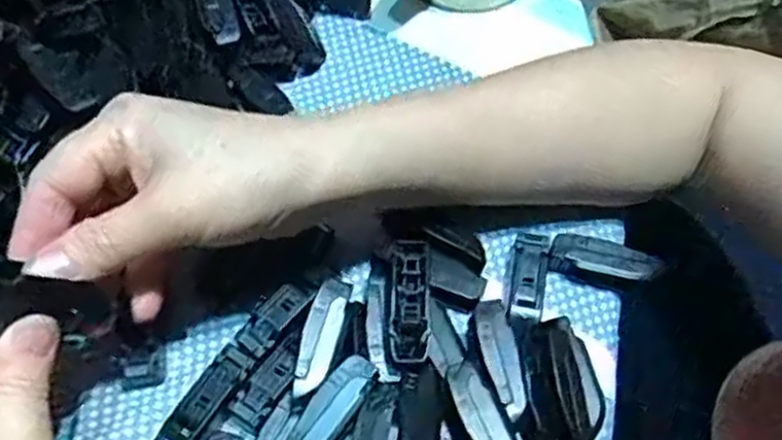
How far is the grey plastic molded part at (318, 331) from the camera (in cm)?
30.8
